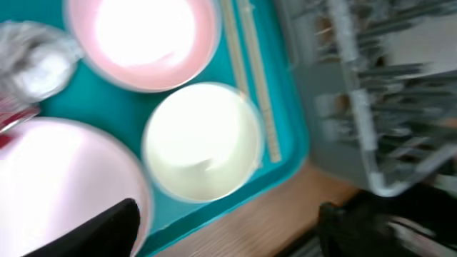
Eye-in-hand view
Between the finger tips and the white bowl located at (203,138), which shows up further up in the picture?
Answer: The white bowl located at (203,138)
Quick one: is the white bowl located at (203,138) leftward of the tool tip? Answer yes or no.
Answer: Yes
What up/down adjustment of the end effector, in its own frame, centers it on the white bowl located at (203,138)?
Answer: Down 5.1 centimeters
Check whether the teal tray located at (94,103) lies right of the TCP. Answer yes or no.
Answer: No
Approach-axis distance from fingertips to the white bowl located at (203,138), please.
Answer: ~15.6 centimeters
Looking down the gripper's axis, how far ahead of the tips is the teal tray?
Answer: ~15.2 centimeters
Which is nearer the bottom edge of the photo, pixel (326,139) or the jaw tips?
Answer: The jaw tips
